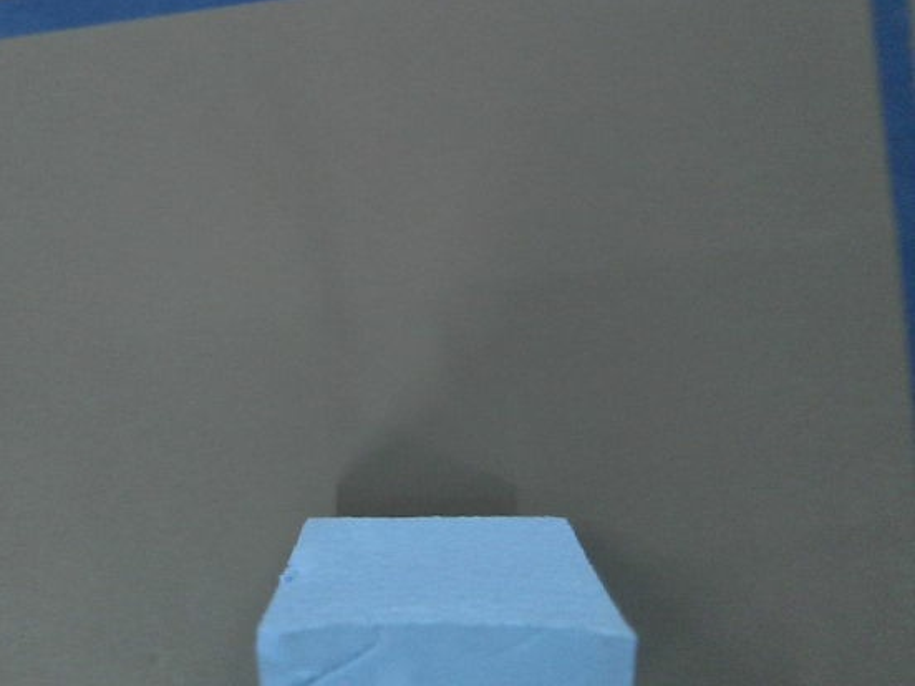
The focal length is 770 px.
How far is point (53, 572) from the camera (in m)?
0.192
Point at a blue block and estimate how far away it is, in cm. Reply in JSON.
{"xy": [390, 602], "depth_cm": 13.0}
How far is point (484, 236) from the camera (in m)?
0.191
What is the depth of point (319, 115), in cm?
19.0
